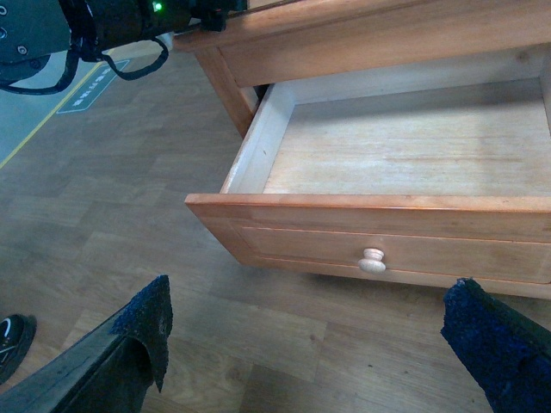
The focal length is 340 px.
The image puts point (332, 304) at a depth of 66.2 cm.
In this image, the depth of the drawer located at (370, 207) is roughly 27.2 cm.
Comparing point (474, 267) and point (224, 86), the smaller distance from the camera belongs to point (474, 267).
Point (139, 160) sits 122.7 cm from the camera.
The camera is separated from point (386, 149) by 43.9 cm.
